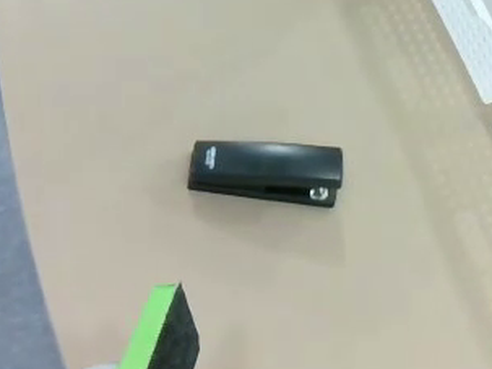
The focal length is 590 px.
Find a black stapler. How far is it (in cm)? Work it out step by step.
Location: (262, 171)
Edges: (190, 161), (342, 178)
Span in pixels = sqrt((342 - 190)^2 + (178 - 161)^2) = 153 px
True span: about 11.3 cm
Depth = focal length * true span / span in pixels = 590 * 11.3 / 153 = 43.6 cm
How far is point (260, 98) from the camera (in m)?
0.51
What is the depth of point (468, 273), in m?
0.49
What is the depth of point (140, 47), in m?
0.50
